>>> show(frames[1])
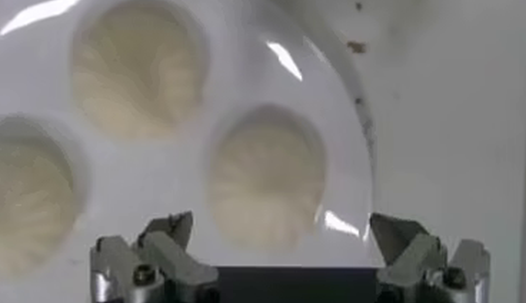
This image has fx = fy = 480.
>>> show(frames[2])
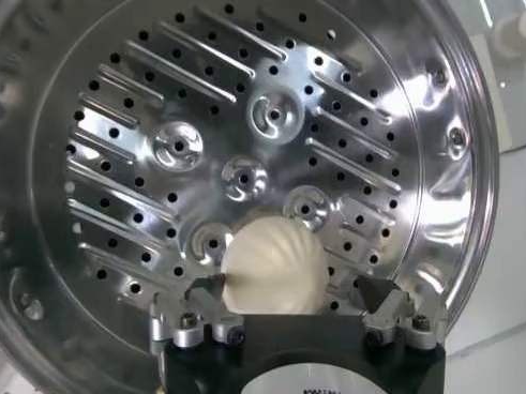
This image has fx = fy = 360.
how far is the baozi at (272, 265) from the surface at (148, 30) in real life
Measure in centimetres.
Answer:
17.8cm
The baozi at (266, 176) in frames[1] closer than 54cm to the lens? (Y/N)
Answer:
Y
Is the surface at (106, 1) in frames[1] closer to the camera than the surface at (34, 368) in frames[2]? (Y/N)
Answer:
N
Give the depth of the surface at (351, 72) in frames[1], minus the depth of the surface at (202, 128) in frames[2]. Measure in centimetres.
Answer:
8.4cm
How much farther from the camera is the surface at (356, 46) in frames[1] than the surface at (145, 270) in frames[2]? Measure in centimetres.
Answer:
8.2cm
